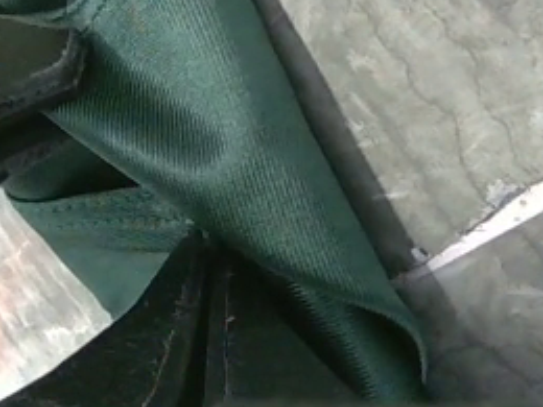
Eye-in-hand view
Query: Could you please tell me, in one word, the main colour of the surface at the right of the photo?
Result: Grey
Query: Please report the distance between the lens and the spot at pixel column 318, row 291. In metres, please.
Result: 0.12 meters
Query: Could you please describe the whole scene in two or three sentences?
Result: A piece of dark green, ribbed-looking fabric with folds and stitching lies across a grey, veined surface with a pale line on it. Dark parts, probably belonging to a gripper, reach in from the left and bottom edges. A paler patch is visible at the lower left.
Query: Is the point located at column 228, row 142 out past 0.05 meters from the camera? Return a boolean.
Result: true
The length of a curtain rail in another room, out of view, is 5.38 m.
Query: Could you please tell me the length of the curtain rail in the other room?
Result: It is 5.38 m.
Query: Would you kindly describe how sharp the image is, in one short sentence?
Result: The image is somewhat soft, with fine details slightly blurred.
